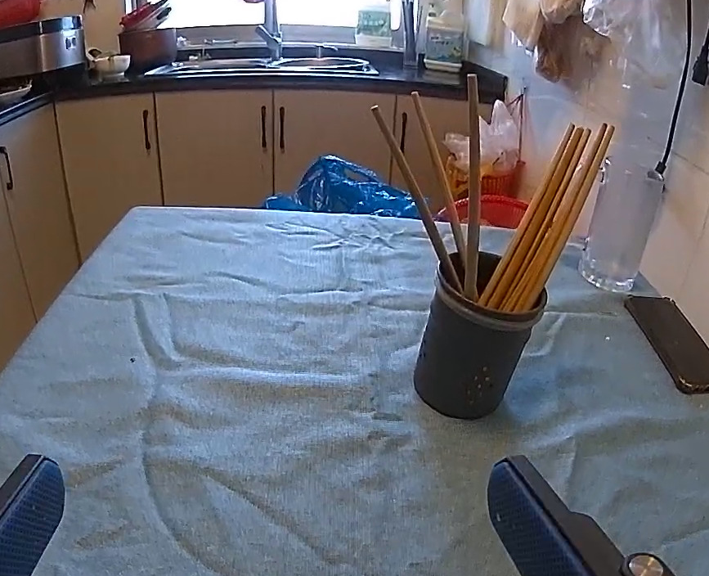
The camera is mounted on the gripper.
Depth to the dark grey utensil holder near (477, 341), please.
32.9 centimetres
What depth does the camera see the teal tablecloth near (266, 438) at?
32.9 centimetres
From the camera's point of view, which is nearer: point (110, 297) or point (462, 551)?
Point (462, 551)
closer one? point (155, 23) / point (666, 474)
Point (666, 474)
